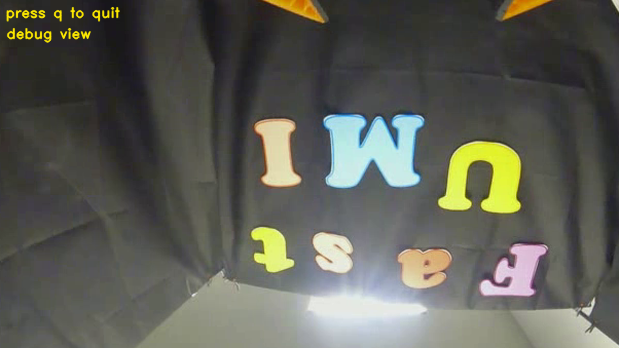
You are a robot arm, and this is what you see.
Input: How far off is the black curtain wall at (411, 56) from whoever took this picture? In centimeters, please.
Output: 103.1 cm.
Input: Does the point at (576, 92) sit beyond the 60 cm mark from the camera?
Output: Yes.
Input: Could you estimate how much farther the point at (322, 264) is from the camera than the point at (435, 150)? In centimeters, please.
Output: 39.4 cm.
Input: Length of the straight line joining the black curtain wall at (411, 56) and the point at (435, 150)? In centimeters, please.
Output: 40.6 cm.
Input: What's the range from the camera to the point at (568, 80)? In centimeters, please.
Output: 89.3 cm.
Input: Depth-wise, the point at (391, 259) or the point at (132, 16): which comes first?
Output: The point at (132, 16).
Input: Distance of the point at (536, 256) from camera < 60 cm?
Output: No.
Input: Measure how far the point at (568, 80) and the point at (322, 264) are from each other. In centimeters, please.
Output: 140.0 cm.
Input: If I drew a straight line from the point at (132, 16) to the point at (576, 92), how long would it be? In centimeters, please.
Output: 144.8 cm.
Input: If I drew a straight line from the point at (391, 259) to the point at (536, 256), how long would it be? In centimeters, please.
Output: 67.5 cm.
